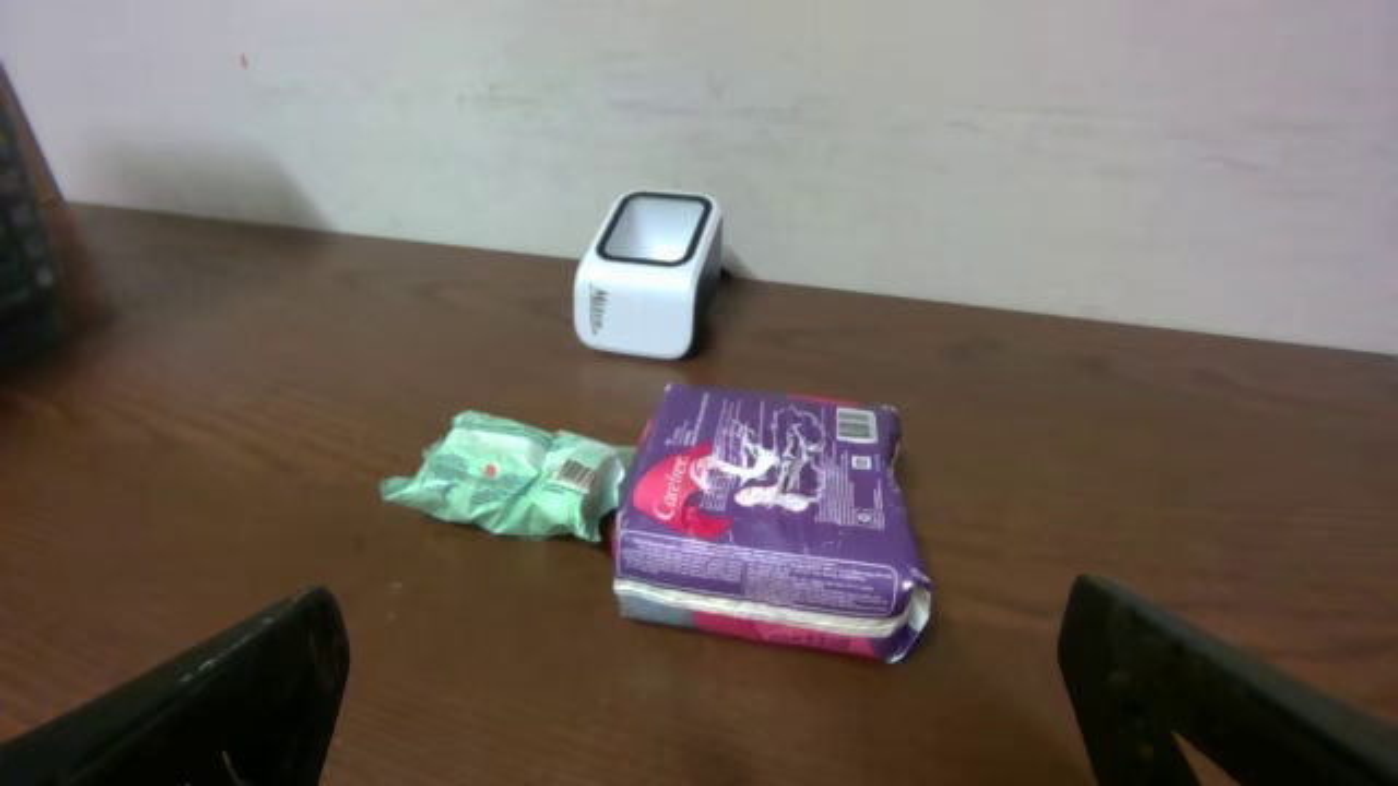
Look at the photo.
Q1. Which is horizontally closer to the left edge of the image, the purple package or the green packet seen at (512, 479)?
A1. the green packet

Q2. A rangefinder aimed at the purple package accidentally measured the white scanner instead. Is the resulting reading for the purple package too high or too low?
A2. too high

Q3. If the arm adds an item to the left end of the row formed by the purple package and the green packet seen at (512, 479), which one does it go next to, the green packet seen at (512, 479) or the purple package?
A3. the green packet

Q4. A shout from the camera bounces off each object. Which of the white scanner or the purple package sends its echo back quicker?
A4. the purple package

